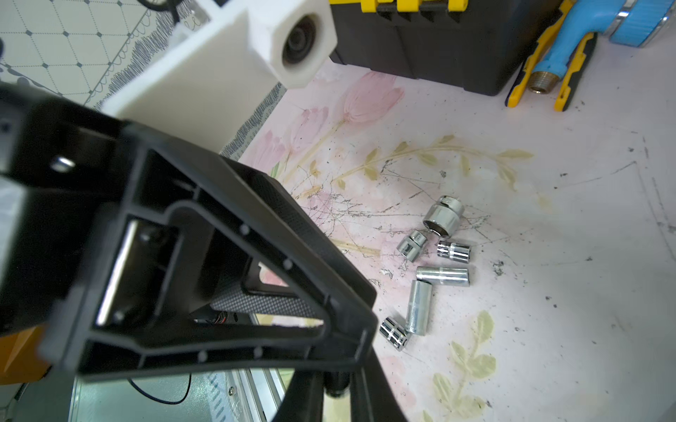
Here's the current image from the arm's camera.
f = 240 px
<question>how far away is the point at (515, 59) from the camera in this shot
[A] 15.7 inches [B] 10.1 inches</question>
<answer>[B] 10.1 inches</answer>
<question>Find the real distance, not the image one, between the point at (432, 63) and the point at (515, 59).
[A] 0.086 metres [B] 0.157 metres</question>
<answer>[A] 0.086 metres</answer>
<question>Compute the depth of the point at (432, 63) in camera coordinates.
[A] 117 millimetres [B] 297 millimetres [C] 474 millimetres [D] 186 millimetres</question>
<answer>[B] 297 millimetres</answer>
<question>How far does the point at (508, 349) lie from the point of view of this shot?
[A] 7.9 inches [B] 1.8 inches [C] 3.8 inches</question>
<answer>[A] 7.9 inches</answer>
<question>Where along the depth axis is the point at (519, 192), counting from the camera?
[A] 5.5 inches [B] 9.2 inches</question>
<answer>[B] 9.2 inches</answer>
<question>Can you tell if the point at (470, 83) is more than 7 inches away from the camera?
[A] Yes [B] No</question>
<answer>[A] Yes</answer>
